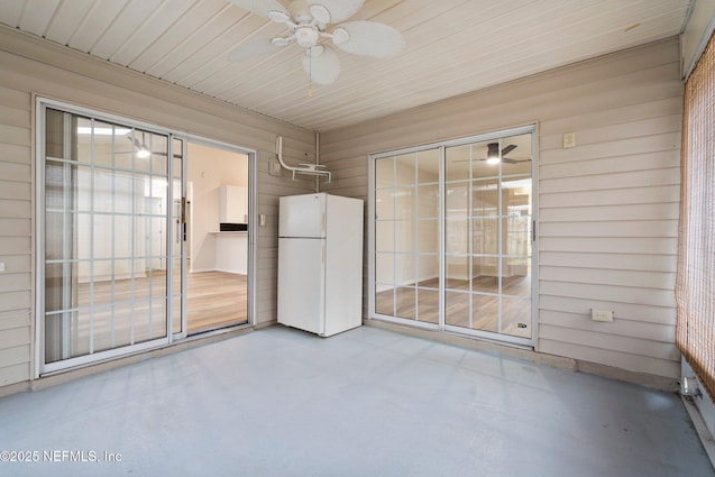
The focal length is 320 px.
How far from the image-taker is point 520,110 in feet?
9.93

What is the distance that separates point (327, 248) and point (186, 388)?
1829 millimetres

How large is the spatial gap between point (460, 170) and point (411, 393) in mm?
2369

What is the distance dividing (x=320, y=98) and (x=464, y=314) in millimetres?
2883

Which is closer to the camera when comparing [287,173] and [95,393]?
[95,393]

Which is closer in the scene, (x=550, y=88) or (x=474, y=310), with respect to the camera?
(x=550, y=88)

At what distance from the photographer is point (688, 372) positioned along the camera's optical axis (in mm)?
2207

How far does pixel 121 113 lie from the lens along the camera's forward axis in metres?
2.81

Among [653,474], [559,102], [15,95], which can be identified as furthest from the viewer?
[559,102]

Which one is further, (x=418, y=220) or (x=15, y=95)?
(x=418, y=220)

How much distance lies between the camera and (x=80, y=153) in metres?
2.67

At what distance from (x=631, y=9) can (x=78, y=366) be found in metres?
4.77

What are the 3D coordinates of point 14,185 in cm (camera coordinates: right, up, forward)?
(-245, 38, 230)

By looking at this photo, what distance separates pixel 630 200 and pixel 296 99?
3.20 metres

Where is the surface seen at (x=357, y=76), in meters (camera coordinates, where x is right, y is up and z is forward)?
(0.00, 1.50, 2.99)

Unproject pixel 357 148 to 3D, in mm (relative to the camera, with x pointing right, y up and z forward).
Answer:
(1, 1192, 4277)

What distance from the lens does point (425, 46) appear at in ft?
8.19

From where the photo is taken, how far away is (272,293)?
4073mm

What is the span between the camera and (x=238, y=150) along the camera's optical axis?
3.80 metres

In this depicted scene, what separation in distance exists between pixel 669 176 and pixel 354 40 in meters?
2.49

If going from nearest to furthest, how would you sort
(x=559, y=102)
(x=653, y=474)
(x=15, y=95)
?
(x=653, y=474)
(x=15, y=95)
(x=559, y=102)

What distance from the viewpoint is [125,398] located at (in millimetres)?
2244

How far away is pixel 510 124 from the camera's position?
3078 millimetres
